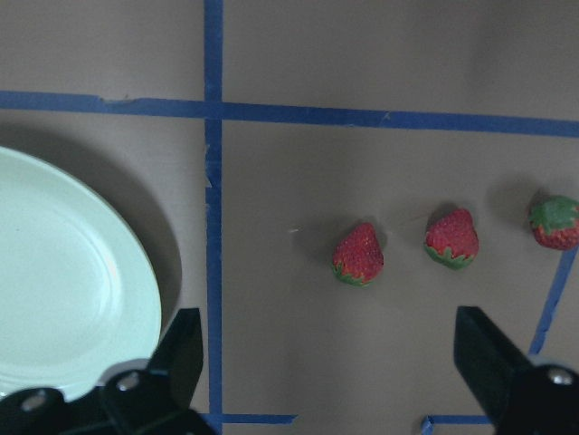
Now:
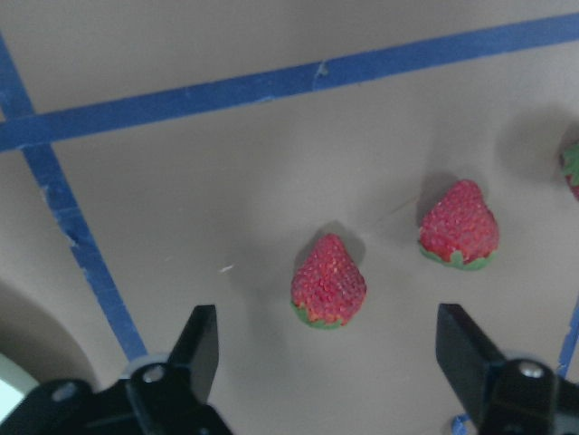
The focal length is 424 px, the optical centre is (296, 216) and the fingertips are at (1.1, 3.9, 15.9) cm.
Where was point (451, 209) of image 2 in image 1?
[449, 222]
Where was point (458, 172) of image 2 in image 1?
[458, 204]
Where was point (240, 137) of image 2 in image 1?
[329, 144]
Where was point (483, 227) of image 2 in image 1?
[468, 236]
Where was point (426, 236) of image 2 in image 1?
[430, 237]
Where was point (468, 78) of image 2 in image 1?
[474, 143]
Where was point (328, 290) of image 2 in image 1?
[360, 253]
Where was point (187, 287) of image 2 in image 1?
[264, 237]
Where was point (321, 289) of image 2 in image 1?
[355, 252]
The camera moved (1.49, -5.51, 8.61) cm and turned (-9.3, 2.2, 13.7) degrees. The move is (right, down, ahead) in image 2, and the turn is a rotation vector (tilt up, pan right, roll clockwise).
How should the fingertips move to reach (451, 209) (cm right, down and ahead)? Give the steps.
Same point in image 1: (449, 222)
Lens distortion: small
Corrected for the turn = (449, 222) rotated by (9.3, -2.2, -13.7) degrees = (422, 119)
Shift in y = 119 - 209 = -90 px
Pixels from centre = 119 - 216 = -97 px
Depth = (focal length × move down - pixels from centre × move ahead) / shift = (424 × (-5.51) - (-97) × 8.61) / (-90) = (-2336.24 - (-835.17)) / (-90) = -1501.07 / (-90) = 16.7 cm
Right of the camera = (x - centre x) × depth / focal length = (451 - 296) × 16.7 / 424 = 6.1 cm
Down from the camera = (y - centre y) × depth / focal length = (209 - 216) × 16.7 / 424 = -0.3 cm
From the fingertips = (right, down, depth) - fingertips = (6.1, -0.3, 16.7) - (1.1, 3.9, 15.9) = (5.0, -4.2, 0.8) cm
Between the fingers? no
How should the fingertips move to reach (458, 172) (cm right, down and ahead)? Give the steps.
Same point in image 1: (458, 204)
Lens distortion: small
Corrected for the turn = (458, 204) rotated by (9.3, -2.2, -13.7) degrees = (428, 99)
Shift in y = 99 - 172 = -73 px
Pixels from centre = 99 - 216 = -117 px
Depth = (focal length × move down - pixels from centre × move ahead) / shift = (424 × (-5.51) - (-117) × 8.61) / (-73) = (-2336.24 - (-1007.37)) / (-73) = -1328.87 / (-73) = 18.2 cm
Right of the camera = (x - centre x) × depth / focal length = (458 - 296) × 18.2 / 424 = 7.0 cm
Down from the camera = (y - centre y) × depth / focal length = (172 - 216) × 18.2 / 424 = -1.9 cm
From the fingertips = (right, down, depth) - fingertips = (7.0, -1.9, 18.2) - (1.1, 3.9, 15.9) = (5.9, -5.8, 2.3) cm
Between the fingers? no
